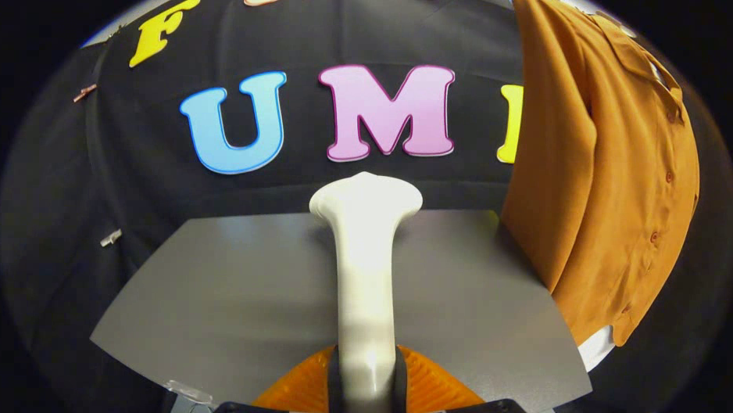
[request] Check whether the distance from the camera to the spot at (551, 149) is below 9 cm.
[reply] No.
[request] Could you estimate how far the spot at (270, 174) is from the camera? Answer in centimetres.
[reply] Somewhere near 69.6 cm.
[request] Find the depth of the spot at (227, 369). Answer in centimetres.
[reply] 14.3 cm from the camera.
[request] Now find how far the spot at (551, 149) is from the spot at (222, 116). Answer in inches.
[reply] ~28.2 in
